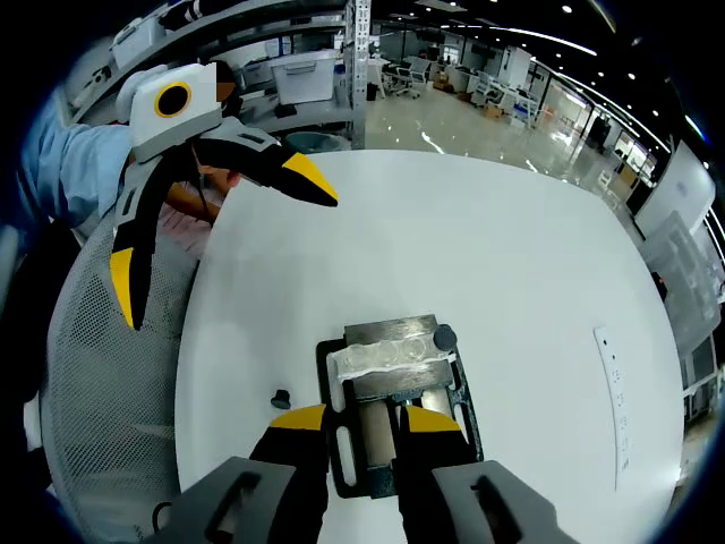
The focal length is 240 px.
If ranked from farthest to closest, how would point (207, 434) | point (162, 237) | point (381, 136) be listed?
point (381, 136) → point (162, 237) → point (207, 434)

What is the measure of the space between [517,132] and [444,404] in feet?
14.55

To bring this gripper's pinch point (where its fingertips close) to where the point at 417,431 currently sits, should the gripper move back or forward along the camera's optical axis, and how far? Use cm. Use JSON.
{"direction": "back", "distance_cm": 4.9}

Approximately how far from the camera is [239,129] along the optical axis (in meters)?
0.14

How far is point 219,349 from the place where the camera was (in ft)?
0.71

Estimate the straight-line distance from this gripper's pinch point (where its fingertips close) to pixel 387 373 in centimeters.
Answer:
4.8

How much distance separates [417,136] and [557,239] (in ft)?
8.28

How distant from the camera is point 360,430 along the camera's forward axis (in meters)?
0.17

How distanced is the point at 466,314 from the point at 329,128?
148.4 centimetres

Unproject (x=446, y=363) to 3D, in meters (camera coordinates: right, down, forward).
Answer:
(0.065, 0.060, 0.178)

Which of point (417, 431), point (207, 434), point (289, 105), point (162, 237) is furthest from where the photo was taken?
point (289, 105)

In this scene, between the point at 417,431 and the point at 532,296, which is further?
the point at 532,296

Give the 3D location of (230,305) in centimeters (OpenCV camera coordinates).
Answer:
(-15.6, 1.9, 24.4)

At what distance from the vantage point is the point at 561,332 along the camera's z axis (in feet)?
0.79

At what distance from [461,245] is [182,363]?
381mm

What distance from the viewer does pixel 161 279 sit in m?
0.22

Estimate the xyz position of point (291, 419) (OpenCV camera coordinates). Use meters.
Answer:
(-0.031, 0.055, 0.086)

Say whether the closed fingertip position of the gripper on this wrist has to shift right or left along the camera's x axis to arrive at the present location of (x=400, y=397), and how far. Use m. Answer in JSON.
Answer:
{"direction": "right", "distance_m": 0.022}

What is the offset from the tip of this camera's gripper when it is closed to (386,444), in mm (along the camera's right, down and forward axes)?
(13, 62, 34)

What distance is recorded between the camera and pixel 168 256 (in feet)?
0.77

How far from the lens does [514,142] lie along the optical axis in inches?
98.70

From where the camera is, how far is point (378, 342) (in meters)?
0.18

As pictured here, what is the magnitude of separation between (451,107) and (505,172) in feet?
12.66

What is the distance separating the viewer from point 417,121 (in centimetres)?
250.8

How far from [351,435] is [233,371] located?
0.13 m

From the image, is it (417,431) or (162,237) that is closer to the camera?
(417,431)
